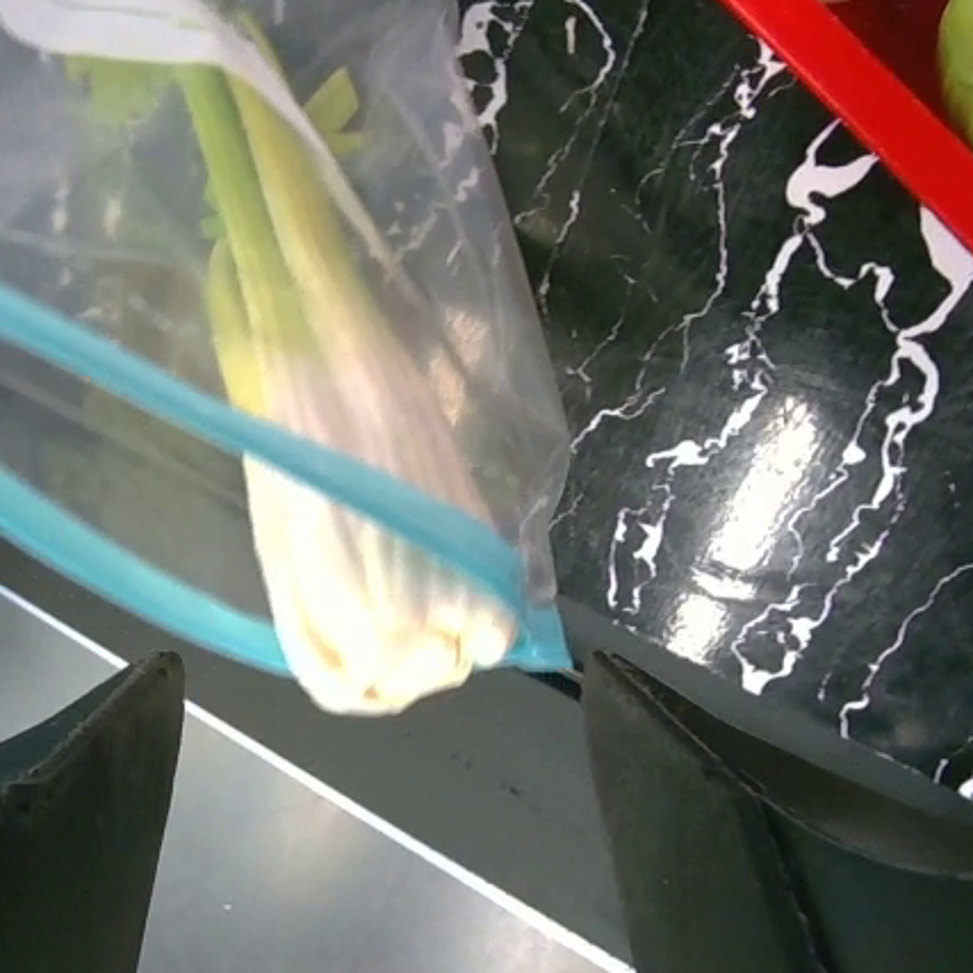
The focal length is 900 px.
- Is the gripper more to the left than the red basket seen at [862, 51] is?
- Yes
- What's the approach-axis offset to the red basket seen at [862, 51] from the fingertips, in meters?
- ~0.146 meters
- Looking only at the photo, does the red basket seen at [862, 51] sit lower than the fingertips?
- No
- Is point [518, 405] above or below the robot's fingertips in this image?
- Above
